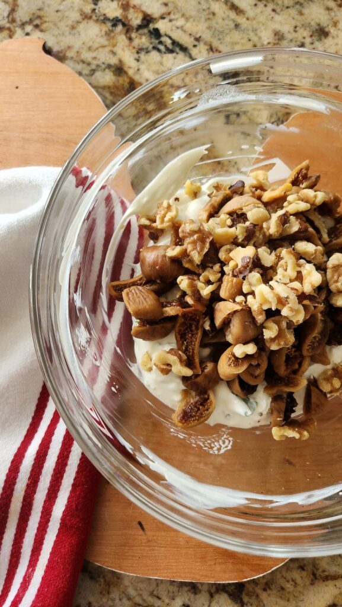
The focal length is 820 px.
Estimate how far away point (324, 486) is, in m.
0.422
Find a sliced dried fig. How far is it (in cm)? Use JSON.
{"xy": [189, 336], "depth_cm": 38.3}
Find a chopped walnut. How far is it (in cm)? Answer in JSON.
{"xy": [294, 430], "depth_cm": 39.7}
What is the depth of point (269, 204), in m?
0.396
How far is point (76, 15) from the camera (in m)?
0.515
